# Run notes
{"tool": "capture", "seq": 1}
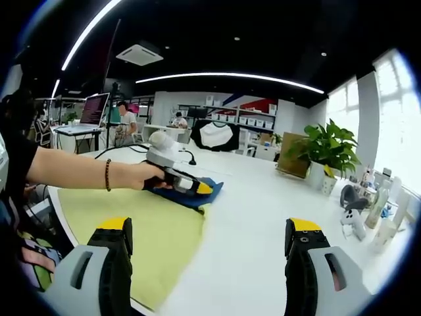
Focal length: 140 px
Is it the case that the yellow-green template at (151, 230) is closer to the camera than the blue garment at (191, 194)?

Yes

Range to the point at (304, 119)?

About 425.4 cm

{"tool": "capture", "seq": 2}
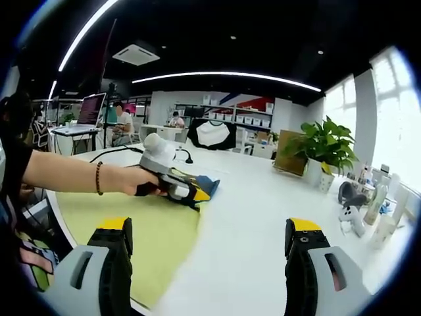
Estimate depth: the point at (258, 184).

About 51.5 cm

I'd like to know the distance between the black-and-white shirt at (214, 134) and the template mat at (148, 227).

About 114.6 cm

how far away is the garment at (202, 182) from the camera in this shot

About 44.3 cm

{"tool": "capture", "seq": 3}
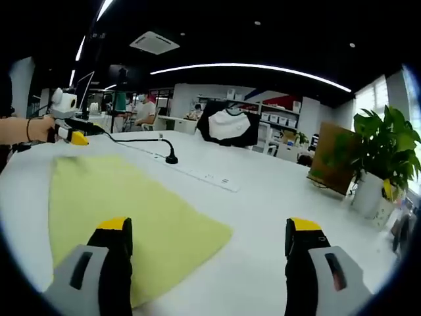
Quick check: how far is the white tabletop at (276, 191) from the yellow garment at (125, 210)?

About 33.9 cm

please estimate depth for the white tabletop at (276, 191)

About 32.7 cm

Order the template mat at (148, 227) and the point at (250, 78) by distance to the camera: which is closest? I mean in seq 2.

The template mat at (148, 227)

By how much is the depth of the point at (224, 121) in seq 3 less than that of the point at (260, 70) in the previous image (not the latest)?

219.1 cm

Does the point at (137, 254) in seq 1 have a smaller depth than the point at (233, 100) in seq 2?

Yes

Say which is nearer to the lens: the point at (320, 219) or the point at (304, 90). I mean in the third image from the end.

The point at (320, 219)

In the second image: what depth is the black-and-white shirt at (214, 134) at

About 129.5 cm

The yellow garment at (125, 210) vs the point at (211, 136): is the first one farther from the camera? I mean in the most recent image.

No

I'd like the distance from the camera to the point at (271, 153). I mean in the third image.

About 222.2 cm

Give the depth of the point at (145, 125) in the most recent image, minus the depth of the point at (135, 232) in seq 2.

197.6 cm

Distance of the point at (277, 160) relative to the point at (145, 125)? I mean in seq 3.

About 215.5 cm

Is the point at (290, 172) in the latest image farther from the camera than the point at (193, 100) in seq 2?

No

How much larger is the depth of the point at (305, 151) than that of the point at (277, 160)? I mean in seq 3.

About 146.3 cm

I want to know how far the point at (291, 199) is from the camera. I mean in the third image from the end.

About 41.4 cm

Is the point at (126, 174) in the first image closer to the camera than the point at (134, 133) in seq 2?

Yes

